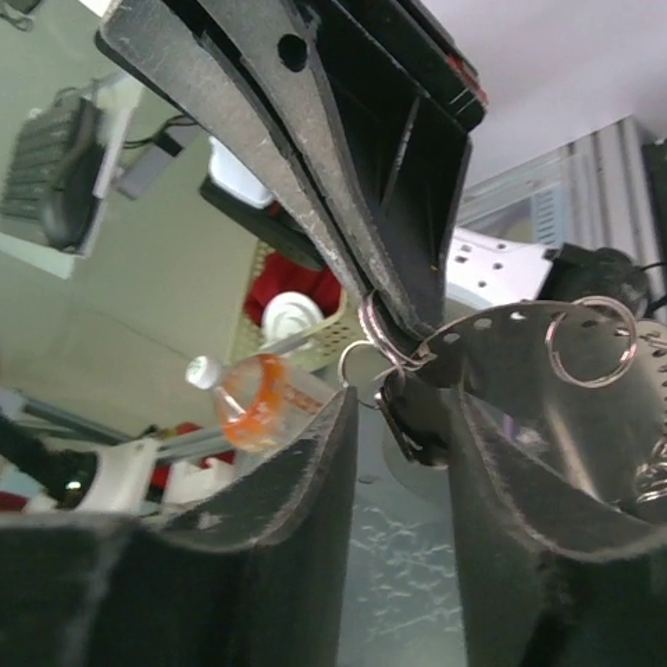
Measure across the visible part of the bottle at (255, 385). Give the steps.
Actual size ≈ 9.2 cm
Endpoints: (221, 427), (280, 357)
Apparent size = √((280 − 221)² + (427 − 357)²) = 92 px
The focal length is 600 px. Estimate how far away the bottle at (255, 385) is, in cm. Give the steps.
Depth = focal length × actual size ÷ apparent size = 600 × 9.2 ÷ 92 = 60.0 cm
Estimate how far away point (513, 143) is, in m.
0.72
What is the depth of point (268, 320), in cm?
81.7
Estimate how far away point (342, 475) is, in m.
0.11
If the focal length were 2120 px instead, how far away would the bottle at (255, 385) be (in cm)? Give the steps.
Depth = focal length × actual size ÷ apparent size = 2120 × 9.2 ÷ 92 = 212.0 cm
